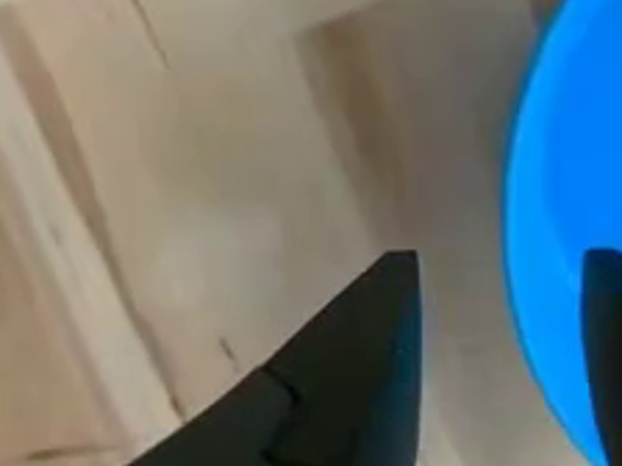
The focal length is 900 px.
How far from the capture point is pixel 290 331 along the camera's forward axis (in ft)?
0.59

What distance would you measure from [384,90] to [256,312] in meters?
0.05

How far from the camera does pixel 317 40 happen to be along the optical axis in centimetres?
16.5

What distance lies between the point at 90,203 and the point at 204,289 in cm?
2.6

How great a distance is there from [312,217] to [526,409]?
5.9cm

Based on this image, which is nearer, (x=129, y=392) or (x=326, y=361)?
(x=326, y=361)

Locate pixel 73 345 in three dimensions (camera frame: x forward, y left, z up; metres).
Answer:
(0.179, 0.043, -0.020)

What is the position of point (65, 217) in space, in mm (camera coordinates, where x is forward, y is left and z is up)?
(173, 44, 3)

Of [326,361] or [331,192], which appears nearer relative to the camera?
[326,361]

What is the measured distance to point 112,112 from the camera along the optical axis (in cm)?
16.7

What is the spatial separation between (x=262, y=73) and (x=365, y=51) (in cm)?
1.9

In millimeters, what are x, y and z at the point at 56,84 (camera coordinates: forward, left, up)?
(166, 45, 27)

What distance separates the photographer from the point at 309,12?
6.43 inches

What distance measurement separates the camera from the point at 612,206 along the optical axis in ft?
0.57

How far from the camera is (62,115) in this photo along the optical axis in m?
0.17

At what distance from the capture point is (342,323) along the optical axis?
3.38 inches

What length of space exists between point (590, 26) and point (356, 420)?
0.390 feet

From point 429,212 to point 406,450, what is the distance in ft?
0.29

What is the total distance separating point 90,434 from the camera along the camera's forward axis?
184 mm

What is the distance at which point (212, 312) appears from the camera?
17.8 centimetres
